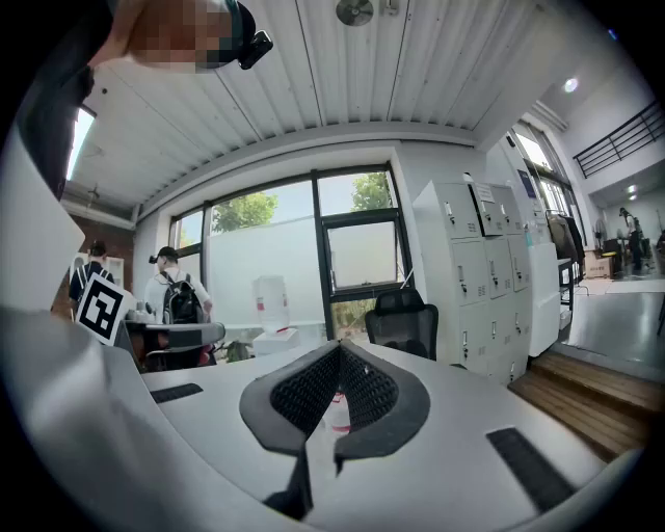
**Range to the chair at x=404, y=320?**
1.01 m

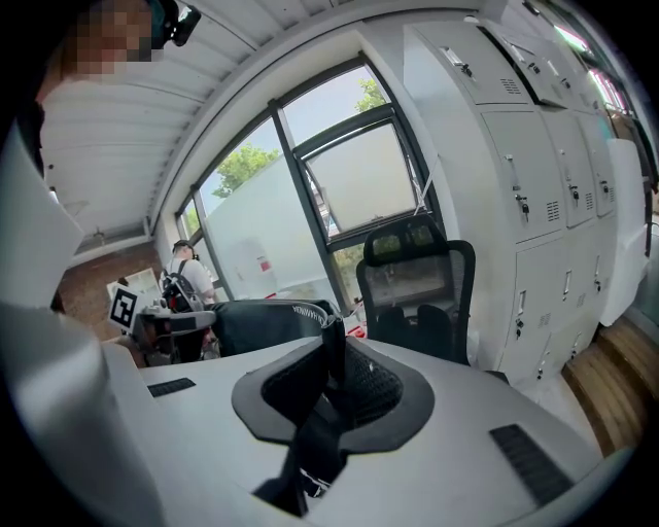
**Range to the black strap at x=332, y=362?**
0.10 m

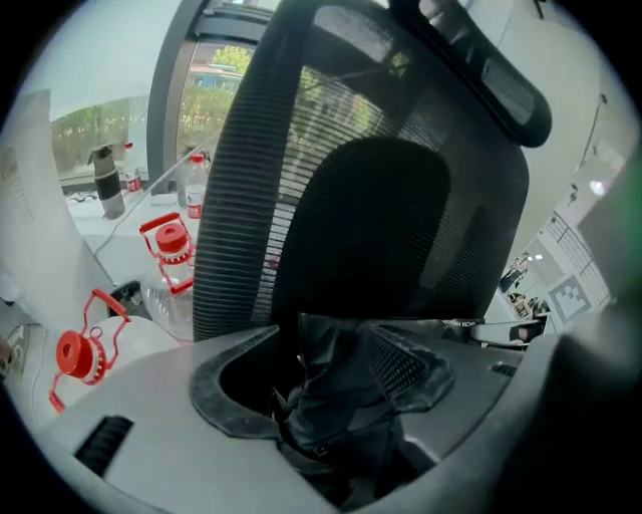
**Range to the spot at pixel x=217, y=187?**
0.08 m

